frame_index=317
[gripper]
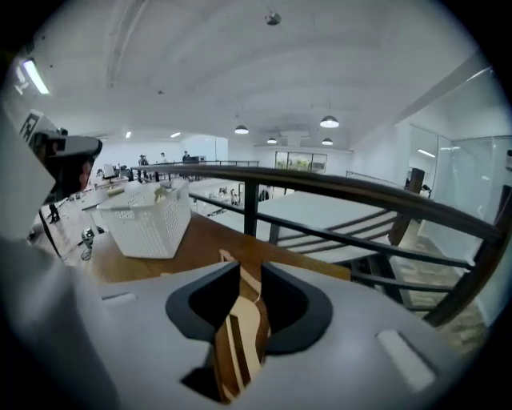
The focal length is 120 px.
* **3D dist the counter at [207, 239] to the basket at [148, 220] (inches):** 9.7
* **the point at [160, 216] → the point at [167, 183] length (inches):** 14.1
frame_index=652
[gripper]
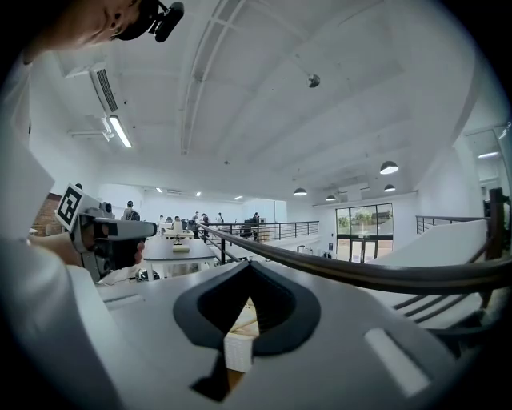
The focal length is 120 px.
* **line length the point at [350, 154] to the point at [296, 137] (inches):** 87.1
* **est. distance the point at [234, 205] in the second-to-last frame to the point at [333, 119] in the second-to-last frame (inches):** 145.4
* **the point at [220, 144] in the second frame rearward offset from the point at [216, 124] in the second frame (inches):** 34.8
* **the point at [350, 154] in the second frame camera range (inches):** 139.8
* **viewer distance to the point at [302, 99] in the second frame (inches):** 81.2
